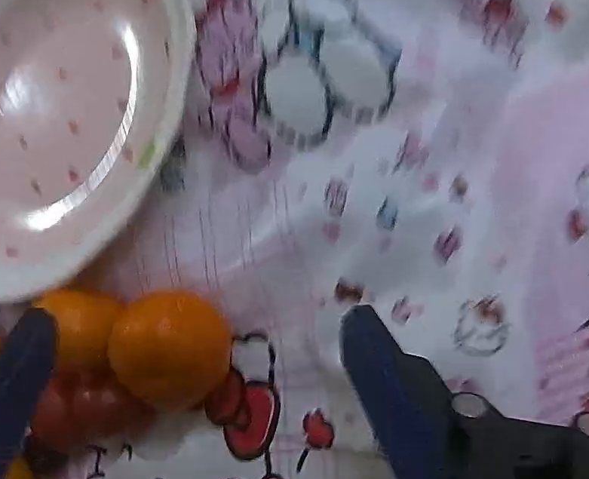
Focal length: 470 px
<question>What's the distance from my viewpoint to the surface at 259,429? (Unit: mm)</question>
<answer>156</answer>
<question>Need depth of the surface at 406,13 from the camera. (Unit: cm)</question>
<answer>15.2</answer>
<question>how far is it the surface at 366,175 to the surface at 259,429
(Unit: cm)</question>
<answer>9.4</answer>
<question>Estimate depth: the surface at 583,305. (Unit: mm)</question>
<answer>117</answer>
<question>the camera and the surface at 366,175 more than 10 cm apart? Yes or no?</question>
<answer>Yes</answer>
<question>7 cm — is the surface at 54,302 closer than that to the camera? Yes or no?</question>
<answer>No</answer>
